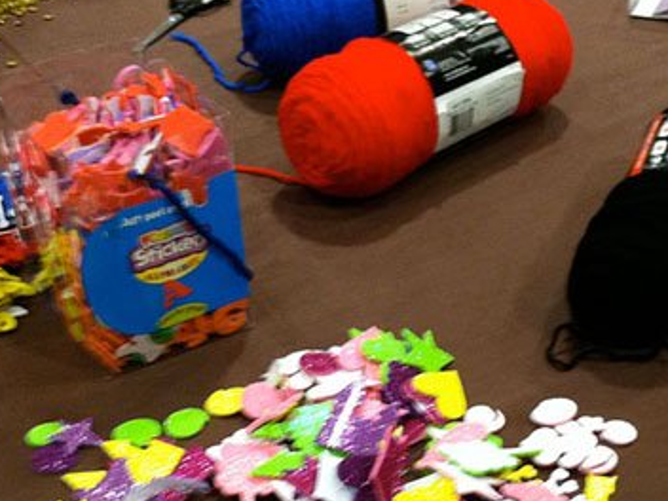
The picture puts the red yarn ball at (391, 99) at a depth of 114 cm.
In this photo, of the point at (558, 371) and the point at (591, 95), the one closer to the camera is the point at (558, 371).
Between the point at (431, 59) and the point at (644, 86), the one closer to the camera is the point at (431, 59).
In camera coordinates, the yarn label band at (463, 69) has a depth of 118 cm.
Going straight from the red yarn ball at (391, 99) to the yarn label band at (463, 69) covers 8 cm.
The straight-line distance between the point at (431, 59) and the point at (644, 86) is 27 cm.
